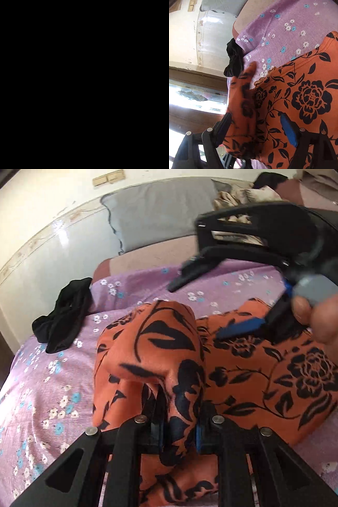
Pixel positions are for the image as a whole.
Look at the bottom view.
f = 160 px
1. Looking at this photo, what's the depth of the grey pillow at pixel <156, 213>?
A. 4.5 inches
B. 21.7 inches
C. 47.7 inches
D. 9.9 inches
B. 21.7 inches
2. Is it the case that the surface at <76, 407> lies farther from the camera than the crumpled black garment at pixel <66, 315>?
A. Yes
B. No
B. No
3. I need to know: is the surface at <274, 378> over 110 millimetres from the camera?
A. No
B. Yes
B. Yes
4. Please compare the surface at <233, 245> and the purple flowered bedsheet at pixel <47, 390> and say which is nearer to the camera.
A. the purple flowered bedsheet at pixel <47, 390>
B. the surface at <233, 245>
B. the surface at <233, 245>
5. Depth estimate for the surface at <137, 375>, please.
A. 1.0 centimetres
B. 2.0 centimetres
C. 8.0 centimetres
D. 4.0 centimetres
C. 8.0 centimetres
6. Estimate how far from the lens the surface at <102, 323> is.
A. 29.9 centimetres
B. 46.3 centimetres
B. 46.3 centimetres
